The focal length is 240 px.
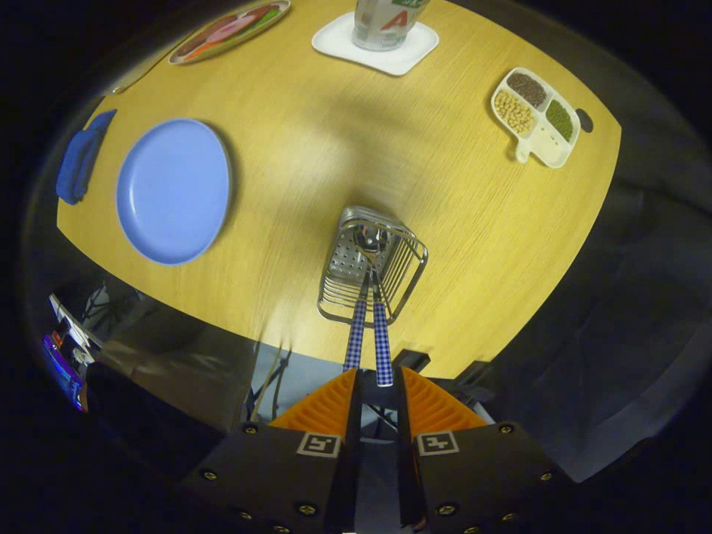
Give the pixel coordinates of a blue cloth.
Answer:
(80, 156)

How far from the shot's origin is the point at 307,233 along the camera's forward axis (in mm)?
281

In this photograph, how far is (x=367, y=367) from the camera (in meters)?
0.403

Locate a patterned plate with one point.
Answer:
[228,30]

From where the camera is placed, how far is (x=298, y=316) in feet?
1.099

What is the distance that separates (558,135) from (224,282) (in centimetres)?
54.1

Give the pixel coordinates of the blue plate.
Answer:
(173,189)

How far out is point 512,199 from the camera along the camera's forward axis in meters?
0.264

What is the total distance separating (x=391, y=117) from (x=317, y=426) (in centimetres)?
30.6

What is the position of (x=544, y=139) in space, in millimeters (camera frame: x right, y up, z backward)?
(249, 209, -212)

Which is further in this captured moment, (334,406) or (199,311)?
(199,311)

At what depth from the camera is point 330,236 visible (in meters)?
0.284

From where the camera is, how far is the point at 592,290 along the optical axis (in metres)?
0.406

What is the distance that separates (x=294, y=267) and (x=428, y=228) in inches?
6.87

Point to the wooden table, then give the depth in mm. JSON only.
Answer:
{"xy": [466, 222], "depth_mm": 280}

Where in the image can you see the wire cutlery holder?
[371, 265]

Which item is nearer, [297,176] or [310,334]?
[297,176]

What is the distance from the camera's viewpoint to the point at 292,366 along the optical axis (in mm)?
1188

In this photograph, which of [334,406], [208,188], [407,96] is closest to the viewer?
[334,406]

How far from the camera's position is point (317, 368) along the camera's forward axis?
120.2 cm

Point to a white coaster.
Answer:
[388,62]

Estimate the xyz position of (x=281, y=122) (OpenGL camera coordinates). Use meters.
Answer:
(-0.089, 0.187, -0.218)

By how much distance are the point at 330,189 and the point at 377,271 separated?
0.414 feet
